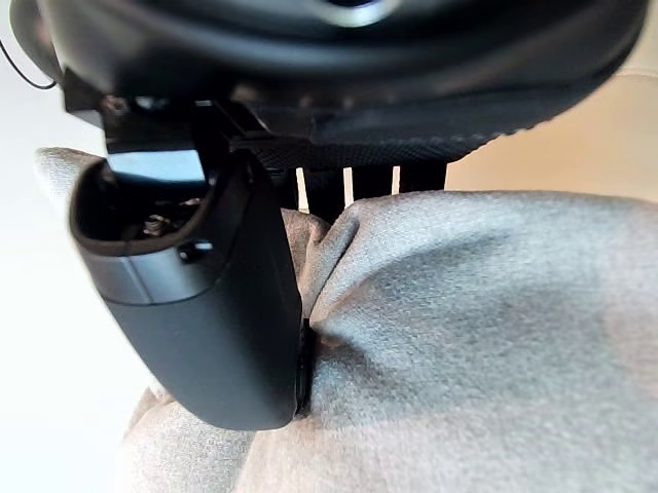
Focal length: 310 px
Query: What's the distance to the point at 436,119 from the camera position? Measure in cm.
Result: 5.2 cm
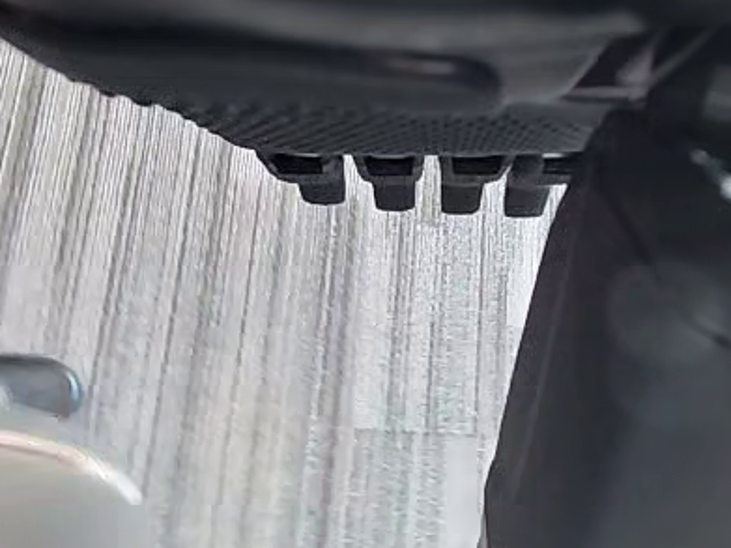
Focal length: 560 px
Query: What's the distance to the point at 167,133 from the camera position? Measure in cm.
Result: 57.0 cm
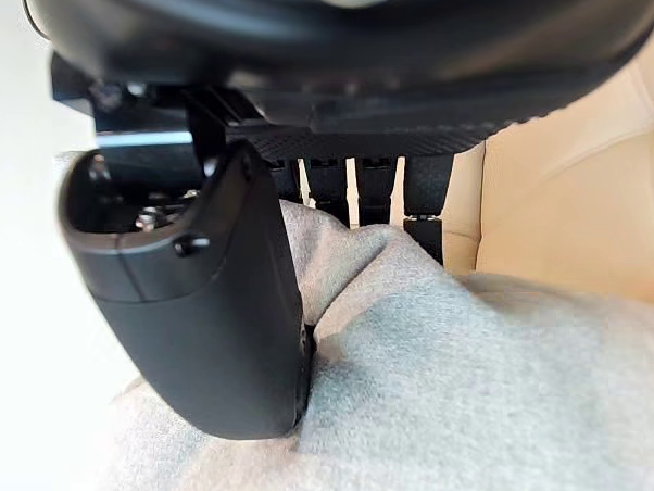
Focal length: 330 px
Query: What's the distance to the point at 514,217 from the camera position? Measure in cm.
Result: 46.2 cm
